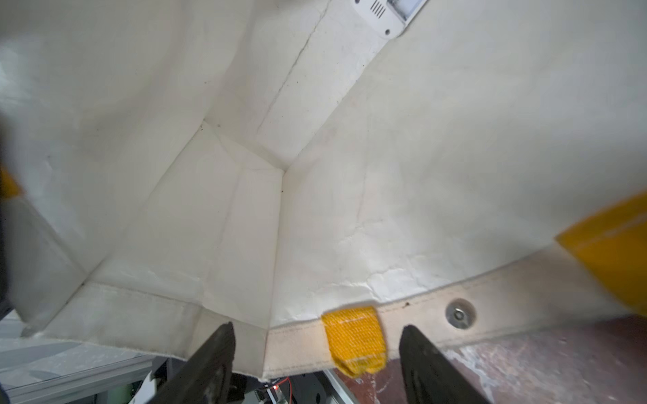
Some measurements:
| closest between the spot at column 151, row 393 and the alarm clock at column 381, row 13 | The alarm clock at column 381, row 13. |
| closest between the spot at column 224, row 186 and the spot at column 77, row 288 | The spot at column 77, row 288. |
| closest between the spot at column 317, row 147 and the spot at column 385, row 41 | The spot at column 385, row 41. |
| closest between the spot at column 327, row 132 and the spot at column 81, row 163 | The spot at column 81, row 163. |
